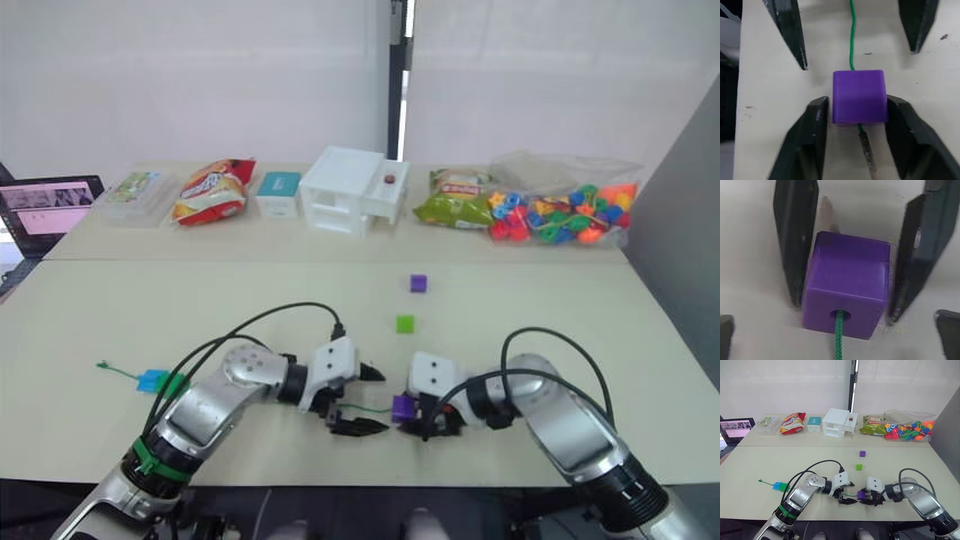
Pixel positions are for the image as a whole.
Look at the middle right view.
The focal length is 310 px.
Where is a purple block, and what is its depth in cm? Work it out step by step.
Pixel: (845, 292)
Opposite edges: (807, 278), (889, 293)
Size in pixels = √((889 - 807)² + (293 - 278)²) = 83 px
Physical size ≈ 2.8 cm
Distance from the camera = focal length × physical size / size in pixels = 310 × 2.8 / 83 = 10.5 cm
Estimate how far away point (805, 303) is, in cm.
11.1
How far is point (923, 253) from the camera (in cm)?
11.0
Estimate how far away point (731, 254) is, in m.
0.144
